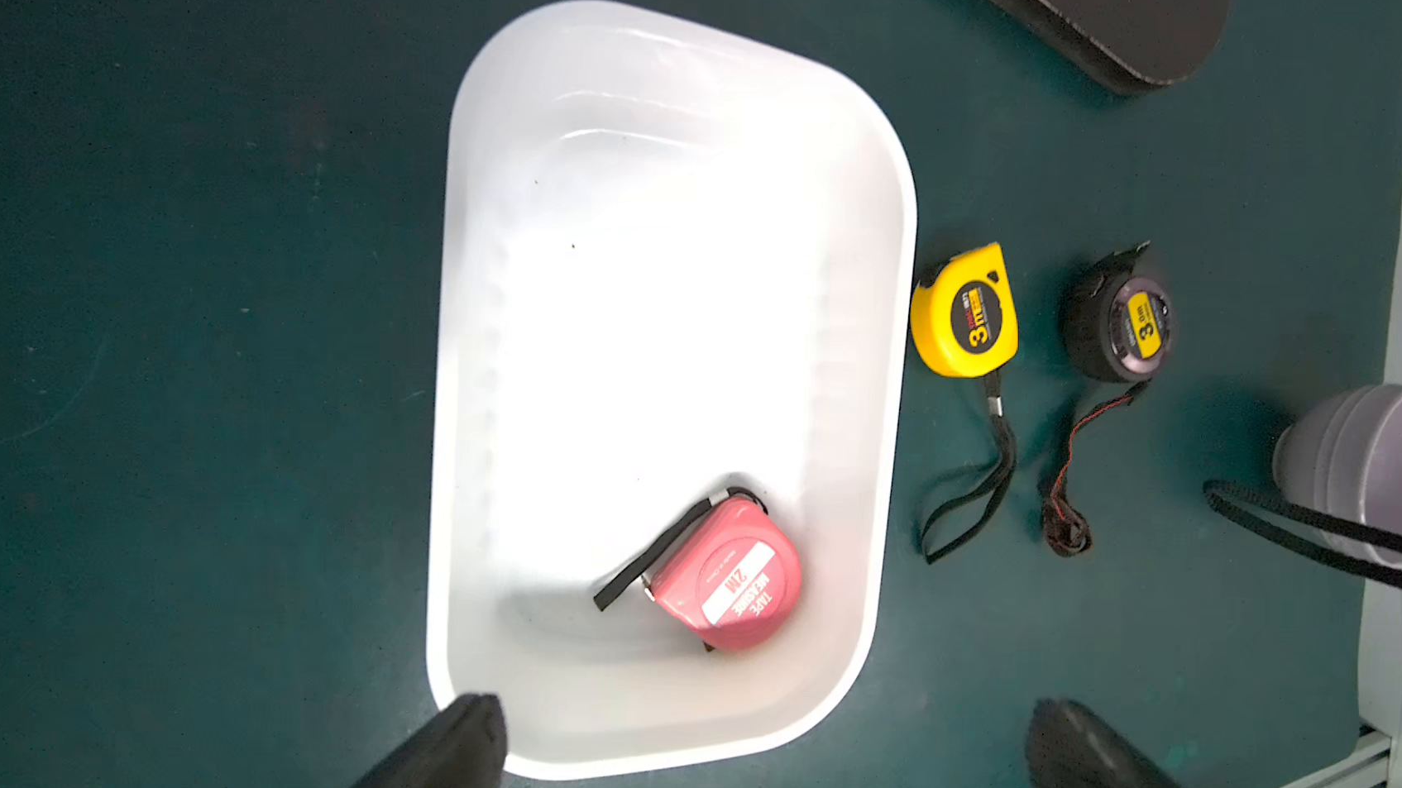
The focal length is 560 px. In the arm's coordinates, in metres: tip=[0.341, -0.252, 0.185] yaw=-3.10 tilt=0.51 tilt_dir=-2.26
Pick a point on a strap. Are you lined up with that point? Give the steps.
Strap: at (702, 507)
Where the gripper would land: (638, 504)
Gap right in the picture ≈ 0.029 m
Gap up in the picture ≈ -0.002 m
Picture right, in the arm's axes = (cos(yaw), sin(yaw)) = (cos(-3.10), sin(-3.10)) = (-0.999, -0.042)
Picture up, in the arm's axes = (-sin(yaw), cos(yaw)) = (0.042, -0.999)
Move = gap right × picture right + gap up × picture up = 0.029 × (-0.999, -0.042) + (-0.002) × (0.042, -0.999) = (-0.029, 0.001) m
New position = tip + move = (0.341, -0.252) + (-0.029, 0.001) = (0.312, -0.251) m
Distance to move = √((-0.029)² + 0.001²) = 0.029 m
Lined up (within 0.02 m)? 0.029 ≥ 0.02, so no
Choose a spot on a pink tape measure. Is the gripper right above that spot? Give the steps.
Pink tape measure: at (729, 580)
Where the gripper would land: (638, 504)
Gap right in the picture ≈ 0.037 m
Gap up in the picture ≈ -0.032 m
Picture right, in the arm's axes = (cos(yaw), sin(yaw)) = (cos(-3.10), sin(-3.10)) = (-0.999, -0.042)
Picture up, in the arm's axes = (-sin(yaw), cos(yaw)) = (0.042, -0.999)
Move = gap right × picture right + gap up × picture up = 0.037 × (-0.999, -0.042) + (-0.032) × (0.042, -0.999) = (-0.038, 0.030) m
New position = tip + move = (0.341, -0.252) + (-0.038, 0.030) = (0.303, -0.222) m
Distance to move = √((-0.038)² + 0.030²) = 0.048 m
Lined up (within 0.02 m)? 0.048 ≥ 0.02, so no
